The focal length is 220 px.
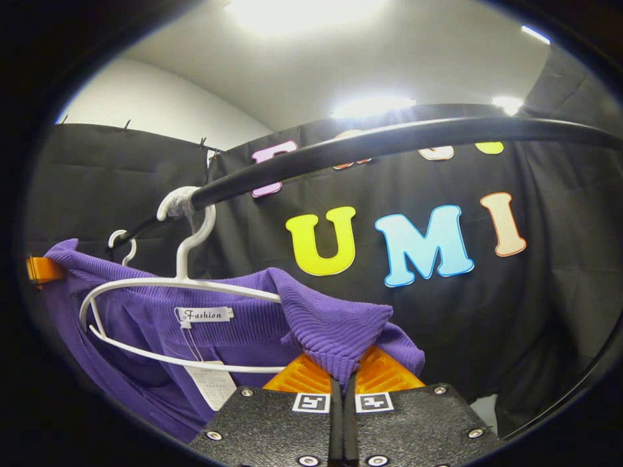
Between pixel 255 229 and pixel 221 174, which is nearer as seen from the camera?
pixel 255 229

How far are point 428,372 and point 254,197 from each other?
1264mm

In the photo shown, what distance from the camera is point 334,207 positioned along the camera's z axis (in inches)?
36.30

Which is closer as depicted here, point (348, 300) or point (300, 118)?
point (348, 300)

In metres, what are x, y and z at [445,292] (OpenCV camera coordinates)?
(0.497, 0.256, 0.666)

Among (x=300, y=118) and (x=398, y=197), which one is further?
(x=300, y=118)

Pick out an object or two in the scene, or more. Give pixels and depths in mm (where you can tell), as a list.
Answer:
- black rail (395, 138)
- white hanger (181, 281)
- purple ribbed garment (227, 328): 160 mm

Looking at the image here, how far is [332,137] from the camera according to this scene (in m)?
1.010

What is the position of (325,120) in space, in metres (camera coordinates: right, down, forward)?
(0.056, -0.724, 1.053)

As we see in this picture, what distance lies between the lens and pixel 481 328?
58.5 cm

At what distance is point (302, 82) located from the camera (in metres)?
1.888

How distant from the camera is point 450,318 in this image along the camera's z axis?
0.641 metres

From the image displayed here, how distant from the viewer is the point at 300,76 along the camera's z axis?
177.7cm

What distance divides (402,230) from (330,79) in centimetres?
228.4

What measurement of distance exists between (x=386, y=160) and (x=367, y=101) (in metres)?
2.181

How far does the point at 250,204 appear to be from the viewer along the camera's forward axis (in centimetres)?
107.7

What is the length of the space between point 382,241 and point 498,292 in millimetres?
561

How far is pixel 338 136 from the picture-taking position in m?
1.004
